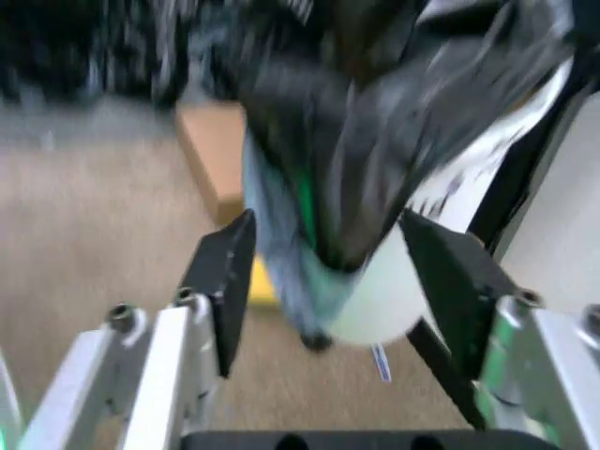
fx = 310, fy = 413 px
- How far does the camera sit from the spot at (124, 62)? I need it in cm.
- 77.9 centimetres.
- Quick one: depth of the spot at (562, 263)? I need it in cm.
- Estimated at 41.4 centimetres.
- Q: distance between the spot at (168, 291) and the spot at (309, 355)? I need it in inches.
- Roughly 10.0 inches in a straight line.
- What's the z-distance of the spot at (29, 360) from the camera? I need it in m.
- The depth is 0.385 metres.
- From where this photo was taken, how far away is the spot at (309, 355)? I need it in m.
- Depth: 0.522 metres.
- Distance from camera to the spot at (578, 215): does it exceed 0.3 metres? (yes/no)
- yes
